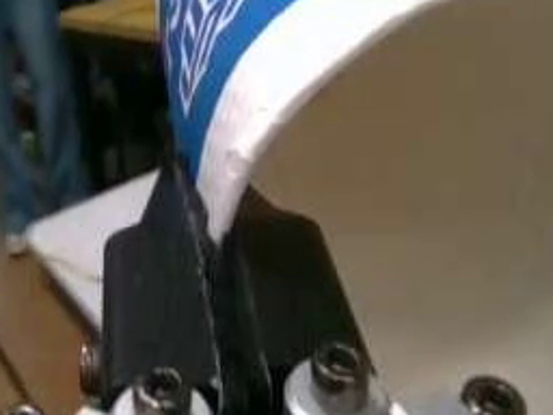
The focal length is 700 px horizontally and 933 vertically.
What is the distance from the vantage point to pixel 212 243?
12.1 centimetres

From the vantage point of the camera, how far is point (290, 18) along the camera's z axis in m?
0.120

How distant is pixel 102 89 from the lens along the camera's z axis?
2599 millimetres

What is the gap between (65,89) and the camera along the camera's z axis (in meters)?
2.519

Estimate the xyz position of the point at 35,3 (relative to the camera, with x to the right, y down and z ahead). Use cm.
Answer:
(-85.6, -55.2, 239.7)

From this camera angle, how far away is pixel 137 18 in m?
1.901

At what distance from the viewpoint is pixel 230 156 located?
11.9cm

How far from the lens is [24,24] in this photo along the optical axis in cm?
240.8

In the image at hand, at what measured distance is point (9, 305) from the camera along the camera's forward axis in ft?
7.717

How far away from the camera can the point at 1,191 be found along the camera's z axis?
320.9 centimetres
